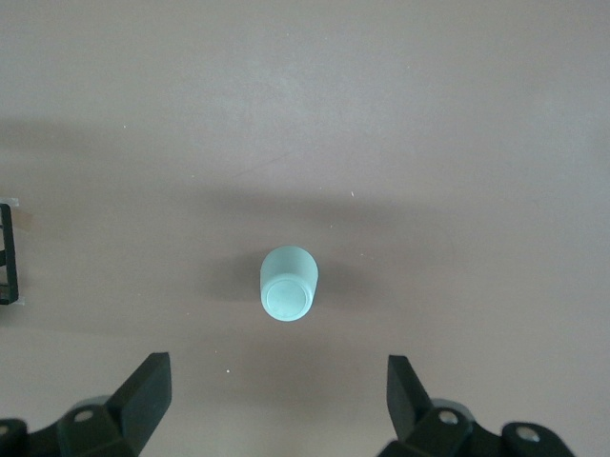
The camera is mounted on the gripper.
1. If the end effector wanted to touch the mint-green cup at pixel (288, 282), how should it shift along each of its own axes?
Left 0.7 cm / down 2.3 cm / forward 23.0 cm
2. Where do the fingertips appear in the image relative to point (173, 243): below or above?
Below
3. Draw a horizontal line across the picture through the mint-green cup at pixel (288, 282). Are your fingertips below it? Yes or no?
Yes
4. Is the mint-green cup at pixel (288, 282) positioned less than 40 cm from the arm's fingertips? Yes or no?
Yes
